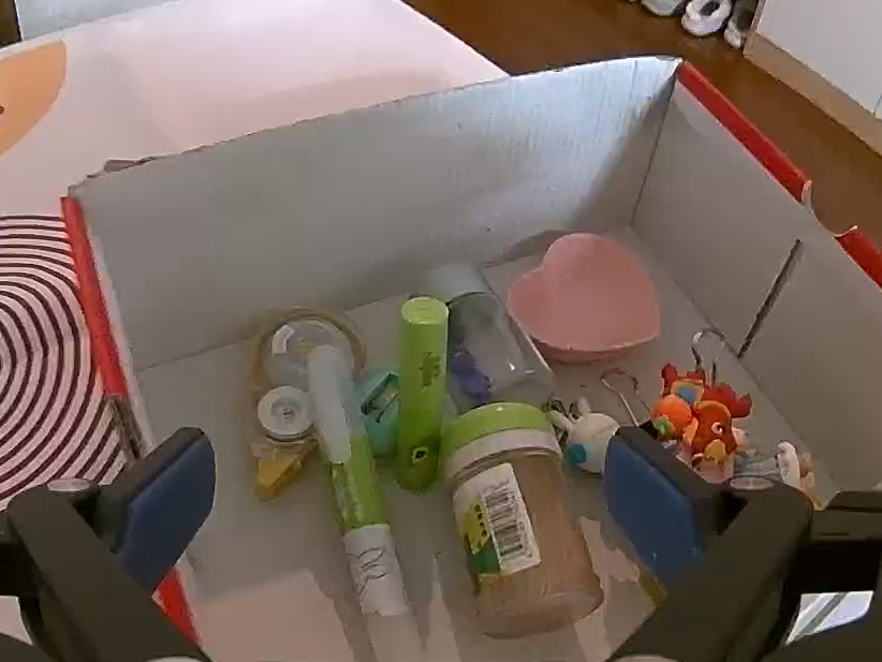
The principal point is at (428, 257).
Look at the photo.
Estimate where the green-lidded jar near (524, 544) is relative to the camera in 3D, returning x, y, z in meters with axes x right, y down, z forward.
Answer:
(0.038, 0.099, 0.257)
